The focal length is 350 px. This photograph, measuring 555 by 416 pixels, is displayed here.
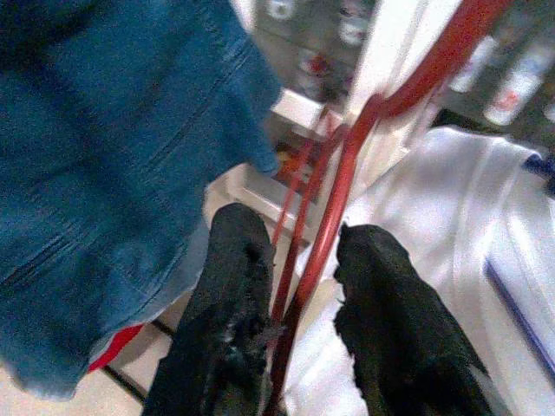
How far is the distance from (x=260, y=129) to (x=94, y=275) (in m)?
0.21

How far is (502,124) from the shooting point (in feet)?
2.05

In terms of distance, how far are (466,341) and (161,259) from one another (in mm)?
335

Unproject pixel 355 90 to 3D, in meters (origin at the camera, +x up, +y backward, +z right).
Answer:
(0.201, -0.623, 0.139)

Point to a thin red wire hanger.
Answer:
(346, 174)

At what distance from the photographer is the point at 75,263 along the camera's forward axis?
28.8 cm

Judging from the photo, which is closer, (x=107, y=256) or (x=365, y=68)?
(x=107, y=256)

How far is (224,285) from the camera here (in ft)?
0.22

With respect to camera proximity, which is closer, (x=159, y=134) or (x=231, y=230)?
(x=231, y=230)

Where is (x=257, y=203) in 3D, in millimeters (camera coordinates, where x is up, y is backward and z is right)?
(2, -1084, -63)

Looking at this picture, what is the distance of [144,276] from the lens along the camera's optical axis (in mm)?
344

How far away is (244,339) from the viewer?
6.5 centimetres

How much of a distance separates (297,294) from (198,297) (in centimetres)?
3.1

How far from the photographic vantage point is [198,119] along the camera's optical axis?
31.4cm

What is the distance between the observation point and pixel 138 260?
0.33 metres

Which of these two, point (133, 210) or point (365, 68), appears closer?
point (133, 210)

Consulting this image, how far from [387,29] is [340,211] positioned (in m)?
0.52

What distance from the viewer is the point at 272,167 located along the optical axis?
40.1 centimetres
